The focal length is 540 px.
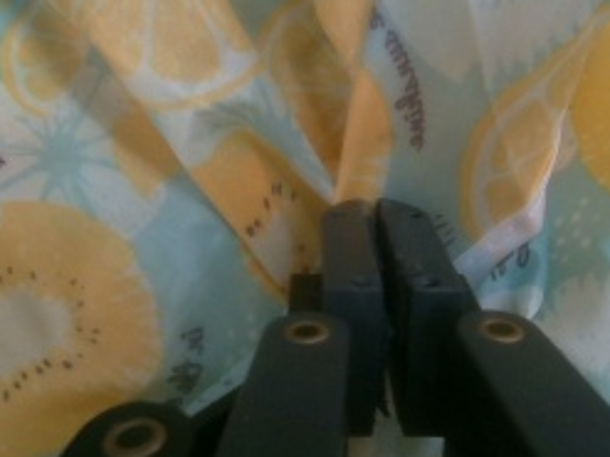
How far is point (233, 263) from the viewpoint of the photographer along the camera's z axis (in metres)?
0.102

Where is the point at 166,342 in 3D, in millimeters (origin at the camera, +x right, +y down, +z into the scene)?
(-25, 20, 98)

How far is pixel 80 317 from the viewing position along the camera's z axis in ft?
0.317

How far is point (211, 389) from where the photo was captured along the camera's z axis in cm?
9.8

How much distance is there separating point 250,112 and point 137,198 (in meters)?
0.027

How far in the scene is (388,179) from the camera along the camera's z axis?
0.104 m

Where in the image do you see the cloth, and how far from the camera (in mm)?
[45, 159], 98 mm

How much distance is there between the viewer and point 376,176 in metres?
0.105

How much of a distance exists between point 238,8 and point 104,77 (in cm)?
3.1

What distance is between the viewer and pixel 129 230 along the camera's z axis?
3.92 inches

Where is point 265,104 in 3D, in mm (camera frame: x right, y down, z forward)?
(-8, -24, 105)

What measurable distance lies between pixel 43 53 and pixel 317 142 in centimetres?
5.5

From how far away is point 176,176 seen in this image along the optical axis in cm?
10.2

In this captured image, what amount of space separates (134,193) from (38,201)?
1.7cm

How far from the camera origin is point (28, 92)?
0.327ft
